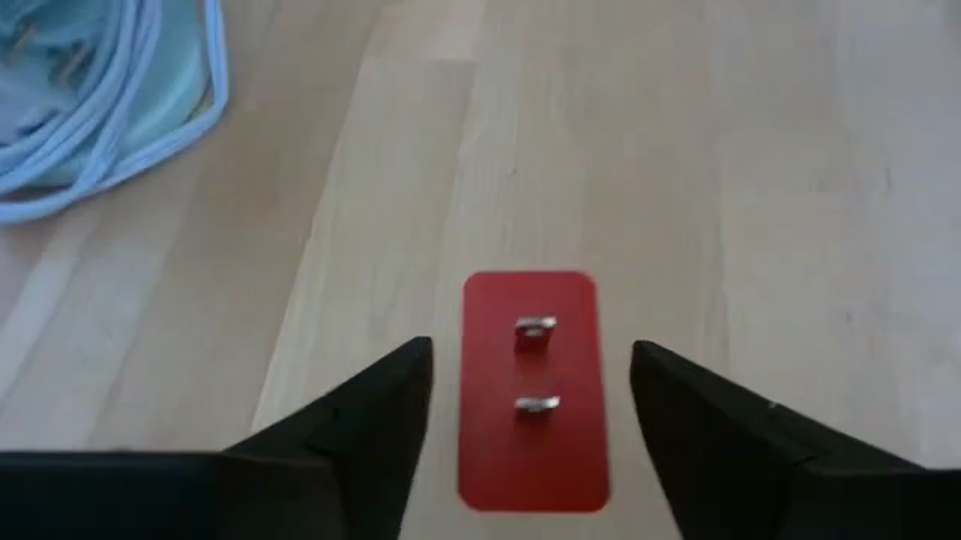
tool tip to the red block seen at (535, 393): 2 centimetres
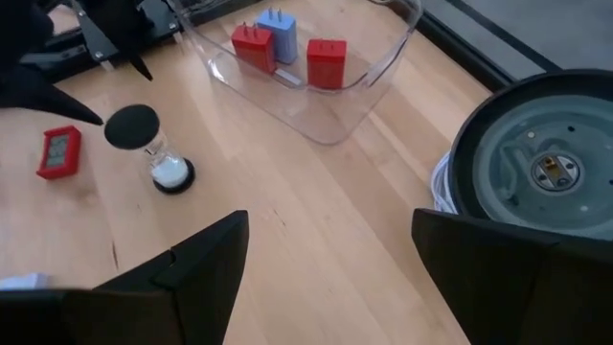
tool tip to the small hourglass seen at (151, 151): 24 centimetres
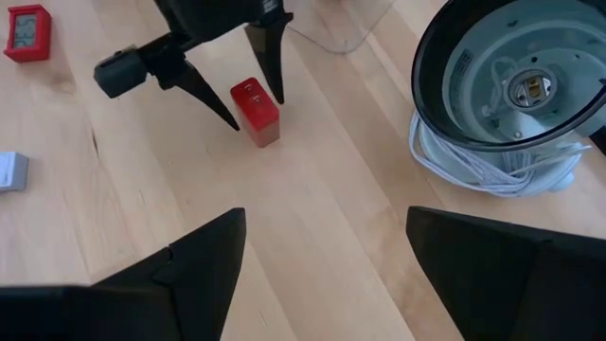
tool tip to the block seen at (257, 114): 19 centimetres
